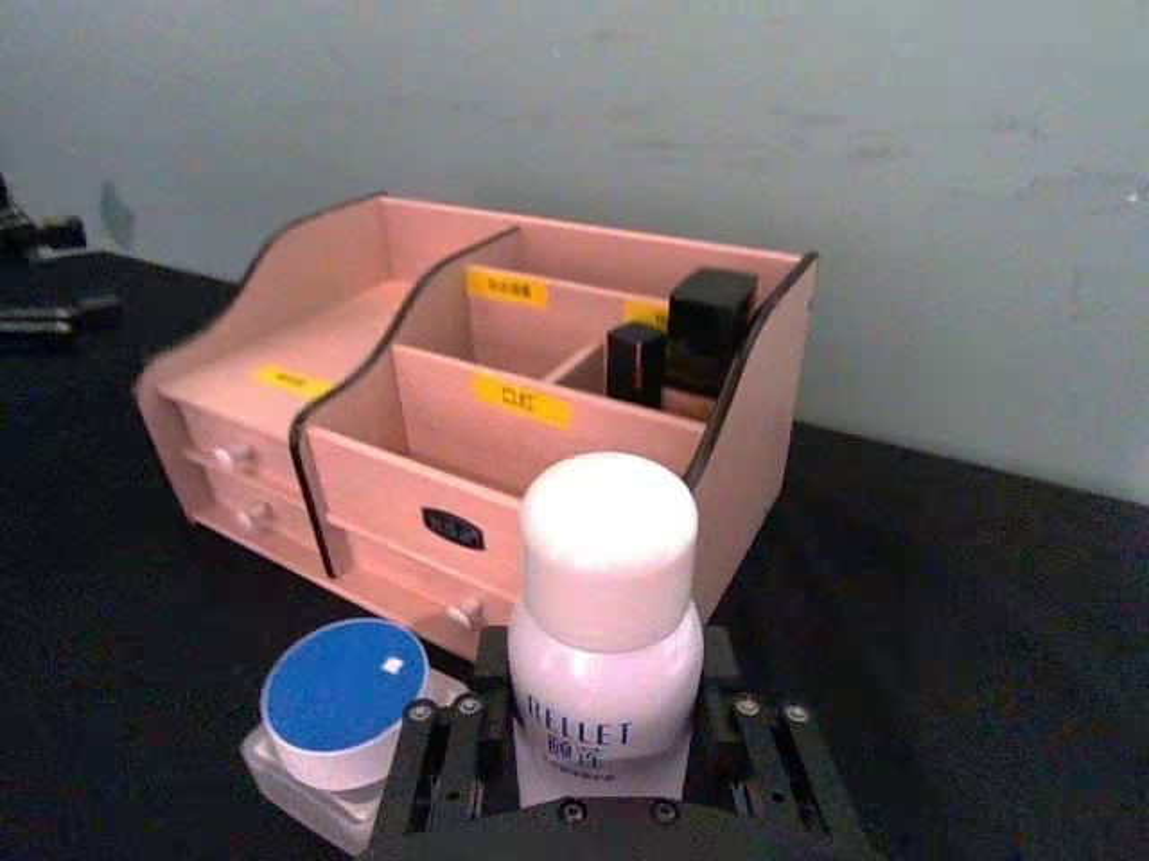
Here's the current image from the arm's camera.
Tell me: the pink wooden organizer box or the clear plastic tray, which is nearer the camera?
clear plastic tray
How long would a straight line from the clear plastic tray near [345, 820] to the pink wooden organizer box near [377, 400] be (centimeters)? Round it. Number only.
18
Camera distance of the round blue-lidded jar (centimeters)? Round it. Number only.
23
